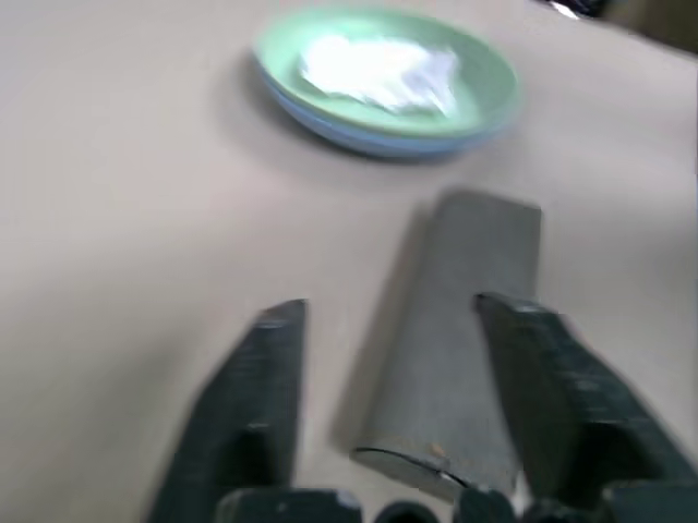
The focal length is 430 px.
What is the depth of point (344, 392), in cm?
18.2
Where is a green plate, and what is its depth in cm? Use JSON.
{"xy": [485, 86], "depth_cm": 32.4}
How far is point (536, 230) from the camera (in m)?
0.23
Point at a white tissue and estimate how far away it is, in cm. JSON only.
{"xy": [396, 75], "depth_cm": 30.5}
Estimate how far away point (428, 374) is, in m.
0.17
